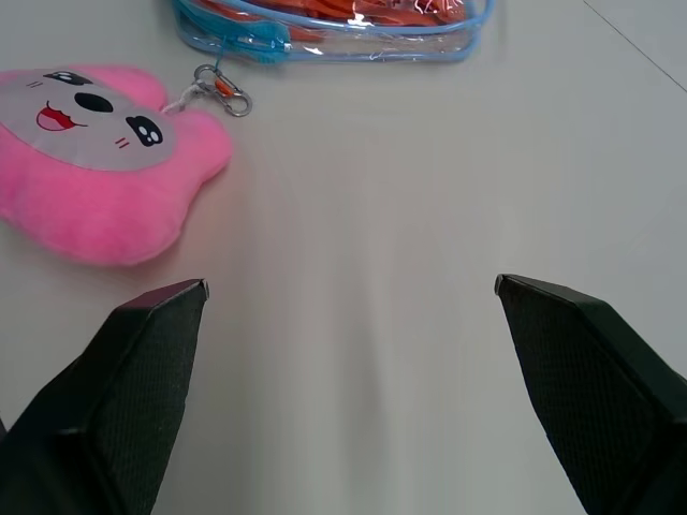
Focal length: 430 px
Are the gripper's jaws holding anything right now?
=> No, there is nothing between the jaws.
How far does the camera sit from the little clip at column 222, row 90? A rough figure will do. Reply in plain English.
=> Measured from the camera, the little clip at column 222, row 90 is 23 centimeters away.
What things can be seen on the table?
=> A pink plush with a metal clasp, and a clear blue-trimmed pouch
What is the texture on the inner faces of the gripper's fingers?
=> A fine, ridged or grid-like texture
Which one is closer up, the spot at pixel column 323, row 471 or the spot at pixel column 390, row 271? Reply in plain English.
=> Comparing the spot at pixel column 323, row 471 and the spot at pixel column 390, row 271, the smaller distance from the camera belongs to the spot at pixel column 323, row 471.
